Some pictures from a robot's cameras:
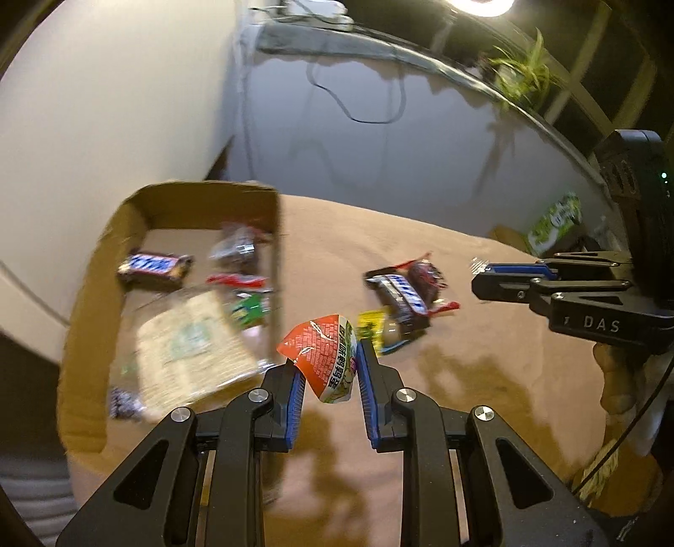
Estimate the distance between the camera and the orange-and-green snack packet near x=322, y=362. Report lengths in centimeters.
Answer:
about 9.9 centimeters
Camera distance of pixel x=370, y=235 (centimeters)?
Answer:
about 30.9 centimeters
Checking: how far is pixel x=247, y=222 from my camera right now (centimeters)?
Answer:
about 25.9 centimeters
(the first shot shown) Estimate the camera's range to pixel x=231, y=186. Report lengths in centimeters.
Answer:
about 22.4 centimeters
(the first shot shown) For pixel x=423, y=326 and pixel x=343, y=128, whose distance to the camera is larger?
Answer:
pixel x=343, y=128
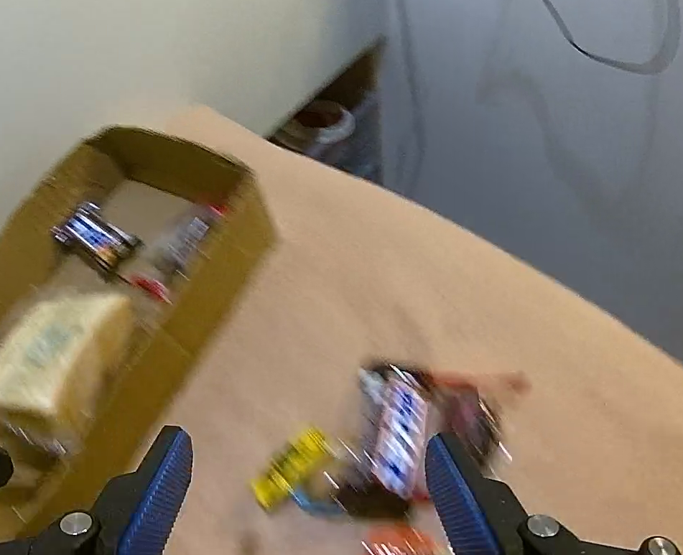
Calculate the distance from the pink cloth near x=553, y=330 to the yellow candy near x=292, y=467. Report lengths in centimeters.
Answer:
about 16.4 centimeters
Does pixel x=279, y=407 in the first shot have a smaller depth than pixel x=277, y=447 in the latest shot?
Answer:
yes
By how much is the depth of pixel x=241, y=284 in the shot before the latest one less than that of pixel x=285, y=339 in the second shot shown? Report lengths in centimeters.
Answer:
3.6 centimeters
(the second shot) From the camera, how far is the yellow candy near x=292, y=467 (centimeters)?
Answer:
about 20.2 centimeters
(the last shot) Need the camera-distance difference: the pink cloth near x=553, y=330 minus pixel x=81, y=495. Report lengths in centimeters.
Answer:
about 5.3 centimeters
